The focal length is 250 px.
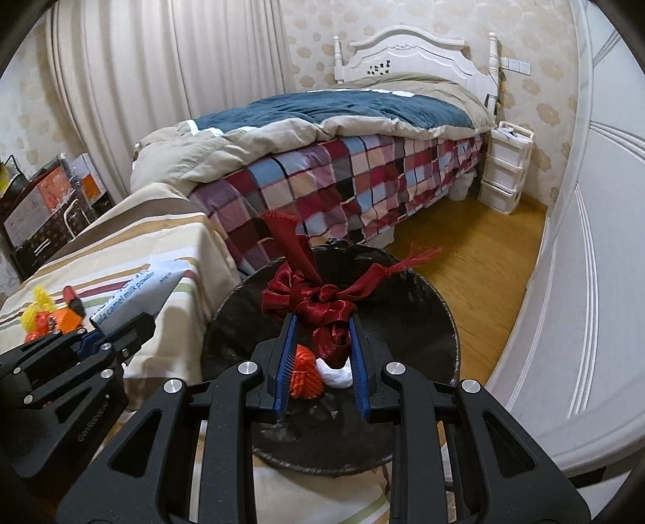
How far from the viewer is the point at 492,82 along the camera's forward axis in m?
1.052

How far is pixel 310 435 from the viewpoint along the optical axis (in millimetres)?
217

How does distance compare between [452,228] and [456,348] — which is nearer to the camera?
[456,348]

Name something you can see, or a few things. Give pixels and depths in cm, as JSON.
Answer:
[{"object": "red ribbon bow", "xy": [319, 298], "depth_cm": 12.2}, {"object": "black bin", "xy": [407, 323], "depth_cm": 29.8}]

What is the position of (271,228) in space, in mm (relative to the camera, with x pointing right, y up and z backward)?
(-25, 16, -120)

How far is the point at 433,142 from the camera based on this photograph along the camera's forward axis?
0.853 metres

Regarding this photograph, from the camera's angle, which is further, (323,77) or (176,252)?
(323,77)

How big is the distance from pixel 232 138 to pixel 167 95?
1648 millimetres

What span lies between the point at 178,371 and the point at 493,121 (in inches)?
71.63

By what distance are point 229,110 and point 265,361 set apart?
138.8 cm

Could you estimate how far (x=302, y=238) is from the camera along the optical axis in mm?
125

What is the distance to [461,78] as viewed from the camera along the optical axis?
1.210 m

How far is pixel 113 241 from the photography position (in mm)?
283

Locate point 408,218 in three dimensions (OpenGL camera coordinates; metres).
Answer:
(0.476, 0.234, -1.316)

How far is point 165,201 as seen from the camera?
308mm

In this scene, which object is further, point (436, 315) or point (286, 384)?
point (436, 315)

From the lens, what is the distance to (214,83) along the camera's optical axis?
150.2 cm

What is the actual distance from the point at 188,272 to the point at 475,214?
61.45 inches
